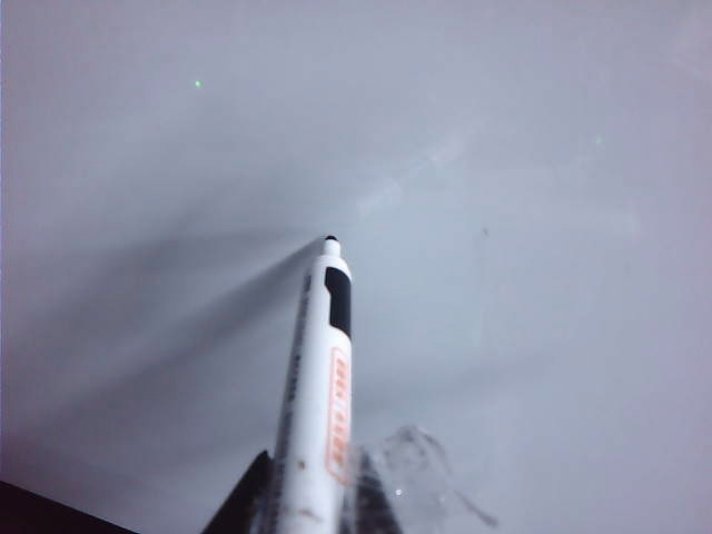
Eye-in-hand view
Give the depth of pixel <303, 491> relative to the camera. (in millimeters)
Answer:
81 millimeters.
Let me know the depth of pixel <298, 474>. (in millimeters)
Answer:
About 83 millimeters.
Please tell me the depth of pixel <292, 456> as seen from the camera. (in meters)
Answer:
Estimated at 0.09 meters.
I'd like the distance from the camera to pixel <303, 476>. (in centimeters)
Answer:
I'd estimate 8 centimeters.
